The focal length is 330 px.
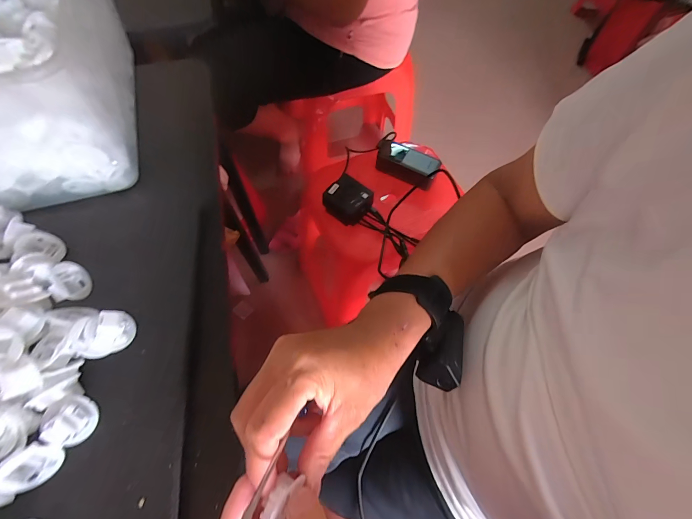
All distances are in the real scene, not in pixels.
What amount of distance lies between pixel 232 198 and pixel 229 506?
0.791 meters

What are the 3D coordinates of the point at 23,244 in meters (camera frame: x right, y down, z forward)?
(-0.281, -0.013, 0.286)

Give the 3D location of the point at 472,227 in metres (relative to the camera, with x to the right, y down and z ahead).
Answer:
(0.125, -0.032, 0.323)

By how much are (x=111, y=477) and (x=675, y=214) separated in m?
0.389

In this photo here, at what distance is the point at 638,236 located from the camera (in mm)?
193

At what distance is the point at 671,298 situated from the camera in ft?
0.556

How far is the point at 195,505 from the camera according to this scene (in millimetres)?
232

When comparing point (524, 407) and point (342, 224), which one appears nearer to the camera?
point (524, 407)

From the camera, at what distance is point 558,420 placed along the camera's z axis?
20.7cm

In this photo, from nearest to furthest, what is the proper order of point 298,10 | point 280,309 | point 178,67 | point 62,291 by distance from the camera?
point 62,291
point 178,67
point 298,10
point 280,309

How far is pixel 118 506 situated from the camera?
223mm

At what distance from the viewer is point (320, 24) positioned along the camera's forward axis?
0.669m

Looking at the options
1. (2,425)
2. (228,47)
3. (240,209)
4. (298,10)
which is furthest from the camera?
(240,209)

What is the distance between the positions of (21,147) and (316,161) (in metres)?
0.924

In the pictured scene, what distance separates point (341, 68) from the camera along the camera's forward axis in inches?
29.85

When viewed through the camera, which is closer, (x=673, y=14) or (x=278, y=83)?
(x=278, y=83)

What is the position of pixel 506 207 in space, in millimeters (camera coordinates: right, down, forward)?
(155, -50, 317)

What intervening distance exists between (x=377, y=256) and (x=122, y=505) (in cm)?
49.9

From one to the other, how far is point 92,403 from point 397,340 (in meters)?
0.232

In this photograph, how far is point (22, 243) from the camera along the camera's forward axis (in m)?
0.285

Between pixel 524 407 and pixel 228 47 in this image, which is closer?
pixel 524 407

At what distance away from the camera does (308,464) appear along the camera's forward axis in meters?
0.201

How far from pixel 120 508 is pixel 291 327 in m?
0.890
